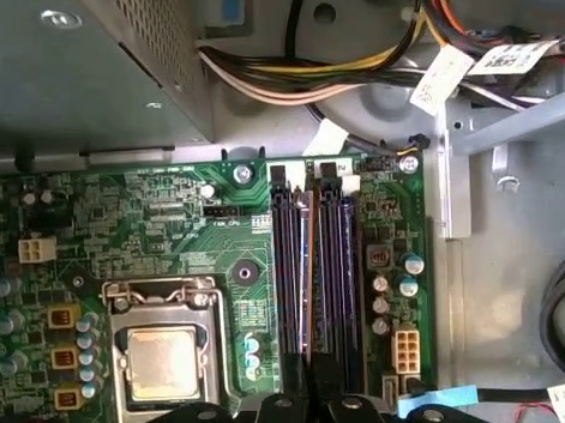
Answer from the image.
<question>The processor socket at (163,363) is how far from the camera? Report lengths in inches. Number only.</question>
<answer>8.0</answer>
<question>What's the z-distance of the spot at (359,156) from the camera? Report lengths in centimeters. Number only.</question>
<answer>20.9</answer>
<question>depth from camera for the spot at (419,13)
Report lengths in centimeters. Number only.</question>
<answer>18.8</answer>
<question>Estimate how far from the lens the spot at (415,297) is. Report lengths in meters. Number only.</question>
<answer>0.206</answer>
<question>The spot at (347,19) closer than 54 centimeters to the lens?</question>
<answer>Yes</answer>
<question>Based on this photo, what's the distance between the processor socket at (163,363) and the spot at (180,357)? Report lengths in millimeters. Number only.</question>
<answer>8</answer>
